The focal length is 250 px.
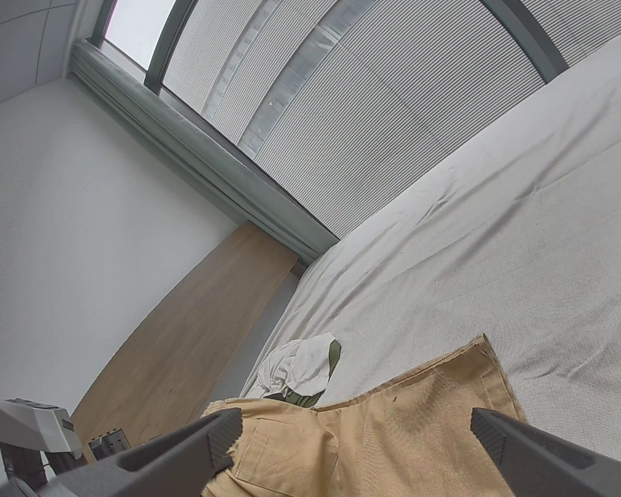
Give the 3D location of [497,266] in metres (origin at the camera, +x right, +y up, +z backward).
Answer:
(0.261, -0.018, -0.287)

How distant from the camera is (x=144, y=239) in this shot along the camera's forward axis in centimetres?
117.2

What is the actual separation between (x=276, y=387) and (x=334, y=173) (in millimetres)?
1085

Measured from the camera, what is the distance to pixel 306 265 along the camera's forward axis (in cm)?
155.1

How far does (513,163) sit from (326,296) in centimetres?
66.6

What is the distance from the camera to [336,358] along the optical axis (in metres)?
0.493

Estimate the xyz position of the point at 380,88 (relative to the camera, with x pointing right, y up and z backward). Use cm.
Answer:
(28.6, 74.1, -101.6)

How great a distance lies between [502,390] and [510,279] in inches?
6.14

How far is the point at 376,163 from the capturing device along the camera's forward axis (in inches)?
46.94

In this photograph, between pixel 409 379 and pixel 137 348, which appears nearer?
pixel 409 379

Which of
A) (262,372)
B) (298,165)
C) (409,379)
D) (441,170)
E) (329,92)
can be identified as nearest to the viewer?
(409,379)

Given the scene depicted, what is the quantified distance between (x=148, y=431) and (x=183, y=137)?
1400 millimetres

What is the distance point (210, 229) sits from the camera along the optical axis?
1.430 meters

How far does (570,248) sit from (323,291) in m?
0.760

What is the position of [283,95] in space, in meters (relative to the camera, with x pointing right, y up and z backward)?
(-0.160, 0.793, -1.214)

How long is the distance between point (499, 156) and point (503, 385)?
0.591m

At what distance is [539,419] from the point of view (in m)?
0.117

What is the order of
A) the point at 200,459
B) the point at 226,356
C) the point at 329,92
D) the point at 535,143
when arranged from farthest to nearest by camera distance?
the point at 329,92
the point at 226,356
the point at 535,143
the point at 200,459

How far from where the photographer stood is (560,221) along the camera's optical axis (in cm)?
23.1

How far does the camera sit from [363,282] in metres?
0.646

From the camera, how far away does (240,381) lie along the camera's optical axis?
96.9 cm

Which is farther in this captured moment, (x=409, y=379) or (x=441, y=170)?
(x=441, y=170)

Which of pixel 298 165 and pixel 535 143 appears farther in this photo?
pixel 298 165
